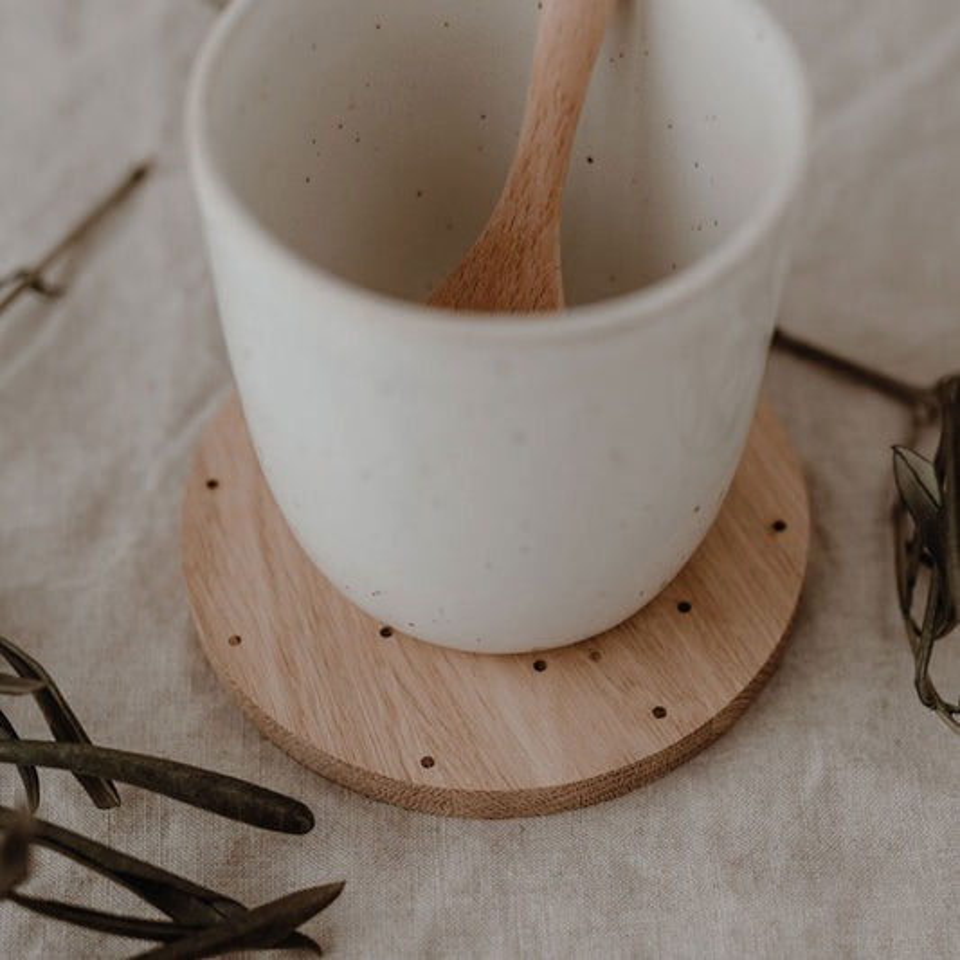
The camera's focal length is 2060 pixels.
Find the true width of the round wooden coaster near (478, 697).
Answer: 90 millimeters
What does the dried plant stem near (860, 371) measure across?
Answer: 3 millimeters
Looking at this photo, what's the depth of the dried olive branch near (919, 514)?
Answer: 318 millimeters
